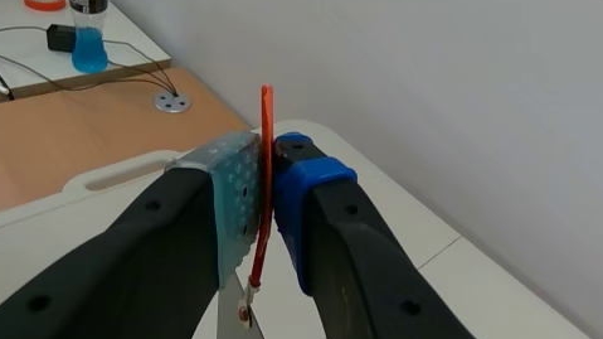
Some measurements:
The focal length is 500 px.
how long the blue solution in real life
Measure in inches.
3.5 inches
